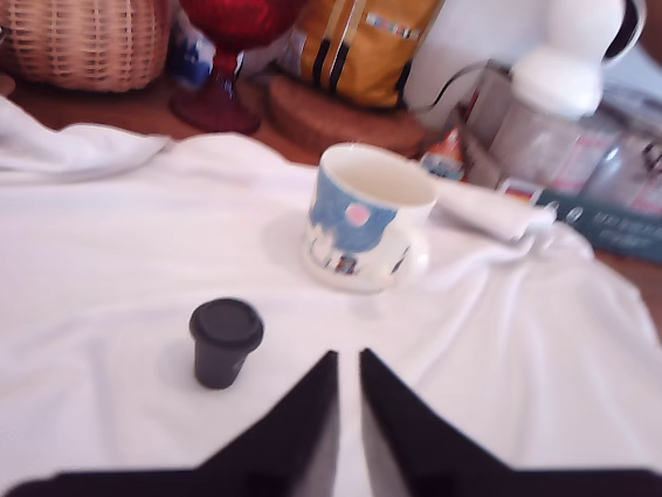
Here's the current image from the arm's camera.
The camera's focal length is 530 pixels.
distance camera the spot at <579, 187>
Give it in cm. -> Approximately 53.6 cm.
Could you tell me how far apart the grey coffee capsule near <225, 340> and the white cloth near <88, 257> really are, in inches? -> They're about 5.0 in apart.
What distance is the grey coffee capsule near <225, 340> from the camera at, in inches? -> That's 10.2 in.
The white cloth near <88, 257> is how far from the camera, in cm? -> It's roughly 33.0 cm from the lens.
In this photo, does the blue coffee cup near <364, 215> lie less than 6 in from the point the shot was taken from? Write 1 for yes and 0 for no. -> 0
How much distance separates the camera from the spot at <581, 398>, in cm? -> It's roughly 35.7 cm from the lens.
